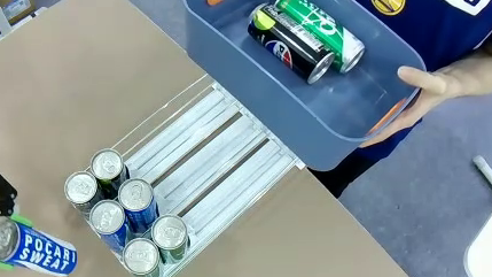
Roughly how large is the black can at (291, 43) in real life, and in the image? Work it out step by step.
True span ≈ 12.3 cm
Endpoints: (252, 12), (326, 71)
Span in pixels = sqrt((326 - 252)^2 + (71 - 12)^2) = 95 px
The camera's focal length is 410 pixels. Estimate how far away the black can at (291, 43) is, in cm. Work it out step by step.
Distance = focal length * true span / span in pixels = 410 * 12.3 / 95 = 53.1 cm
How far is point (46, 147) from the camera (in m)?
0.772
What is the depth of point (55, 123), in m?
0.791
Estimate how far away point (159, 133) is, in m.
0.783
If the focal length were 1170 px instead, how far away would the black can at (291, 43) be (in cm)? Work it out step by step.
Distance = focal length * true span / span in pixels = 1170 * 12.3 / 95 = 151.5 cm
